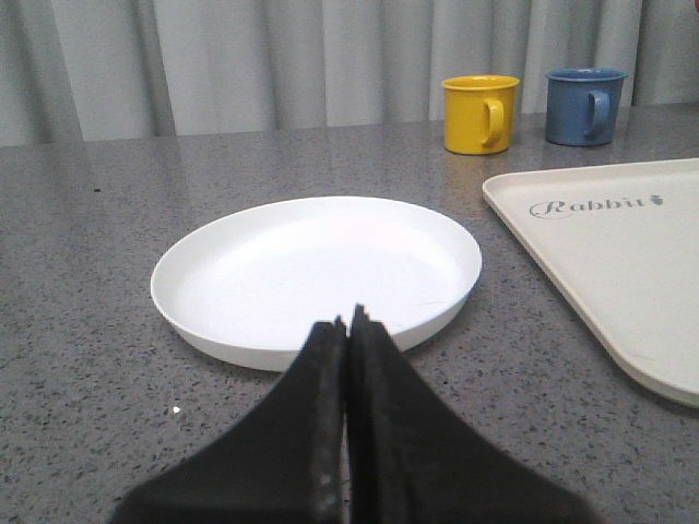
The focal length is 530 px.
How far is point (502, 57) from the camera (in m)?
0.701
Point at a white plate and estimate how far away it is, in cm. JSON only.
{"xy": [244, 286], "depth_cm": 32.0}
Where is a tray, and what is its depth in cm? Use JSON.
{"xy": [609, 231], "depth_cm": 35.6}
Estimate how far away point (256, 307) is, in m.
0.297
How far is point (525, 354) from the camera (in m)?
0.246
